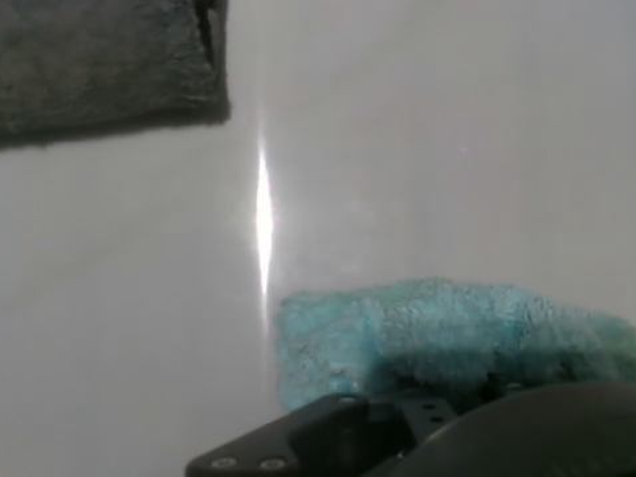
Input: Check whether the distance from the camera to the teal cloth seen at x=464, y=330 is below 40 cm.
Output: yes
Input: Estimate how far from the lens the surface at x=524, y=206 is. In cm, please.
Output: Somewhere near 23.5 cm.
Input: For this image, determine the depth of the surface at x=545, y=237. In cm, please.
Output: About 23.4 cm.
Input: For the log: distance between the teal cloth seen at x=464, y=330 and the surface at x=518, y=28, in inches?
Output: It comes to 5.7 in.
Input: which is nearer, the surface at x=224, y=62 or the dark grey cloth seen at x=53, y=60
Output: The dark grey cloth seen at x=53, y=60, it seems.
